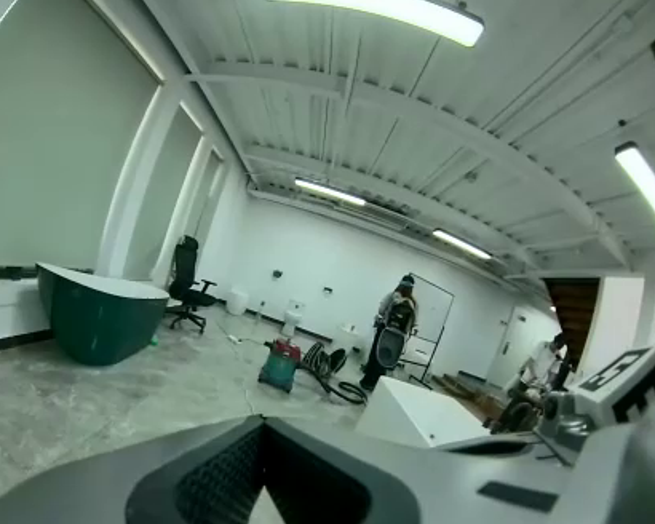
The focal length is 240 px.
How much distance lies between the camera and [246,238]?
495.7 cm

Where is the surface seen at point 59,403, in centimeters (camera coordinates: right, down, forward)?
(-137.0, 72.7, 62.5)

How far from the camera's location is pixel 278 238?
502.3 centimetres

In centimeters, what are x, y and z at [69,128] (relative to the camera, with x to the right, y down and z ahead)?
(-172.3, -108.4, 102.1)

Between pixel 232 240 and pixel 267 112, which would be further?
pixel 232 240

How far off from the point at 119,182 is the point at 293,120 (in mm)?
2130

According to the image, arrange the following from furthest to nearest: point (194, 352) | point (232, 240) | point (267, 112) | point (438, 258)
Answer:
point (438, 258), point (232, 240), point (267, 112), point (194, 352)

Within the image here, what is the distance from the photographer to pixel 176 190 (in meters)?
2.657

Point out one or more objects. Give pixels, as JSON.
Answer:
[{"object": "person", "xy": [398, 320]}]

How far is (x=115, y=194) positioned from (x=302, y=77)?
2036 millimetres

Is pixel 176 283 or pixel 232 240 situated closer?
pixel 176 283

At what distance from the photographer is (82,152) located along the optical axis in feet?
3.943

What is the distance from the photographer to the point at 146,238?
2.290m

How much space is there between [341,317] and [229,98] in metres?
4.259

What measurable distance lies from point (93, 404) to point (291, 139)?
367.3 cm

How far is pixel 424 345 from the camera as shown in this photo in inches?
197.60

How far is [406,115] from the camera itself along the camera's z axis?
79.82 inches

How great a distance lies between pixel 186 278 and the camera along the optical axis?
108.13 inches
